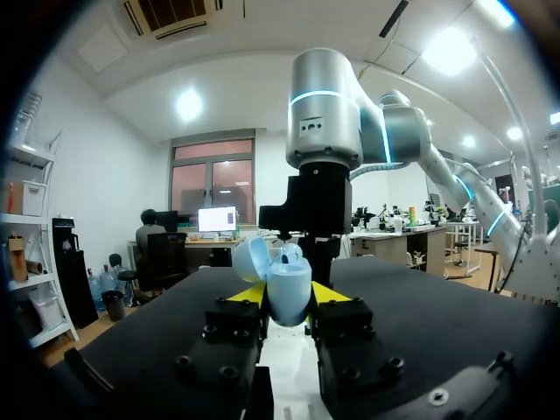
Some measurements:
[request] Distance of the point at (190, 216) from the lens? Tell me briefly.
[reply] The depth of the point at (190, 216) is 9 ft.
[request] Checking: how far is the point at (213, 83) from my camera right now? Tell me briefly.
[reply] The camera depth at the point at (213, 83) is 5 ft.
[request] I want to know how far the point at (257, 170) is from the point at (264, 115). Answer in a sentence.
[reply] The actual distance between the point at (257, 170) and the point at (264, 115) is close to 3 ft.
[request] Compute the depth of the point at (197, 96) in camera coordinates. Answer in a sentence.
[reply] The point at (197, 96) has a depth from the camera of 6 ft.
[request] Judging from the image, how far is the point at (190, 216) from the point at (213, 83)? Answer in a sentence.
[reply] Going straight from the point at (190, 216) to the point at (213, 83) covers 7 ft.
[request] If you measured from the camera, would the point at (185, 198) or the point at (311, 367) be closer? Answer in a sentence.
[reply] Of the point at (185, 198) and the point at (311, 367), nearest the camera position is the point at (311, 367).
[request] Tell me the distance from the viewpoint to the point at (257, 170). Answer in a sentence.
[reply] From where the picture was taken, the point at (257, 170) is about 9 ft away.
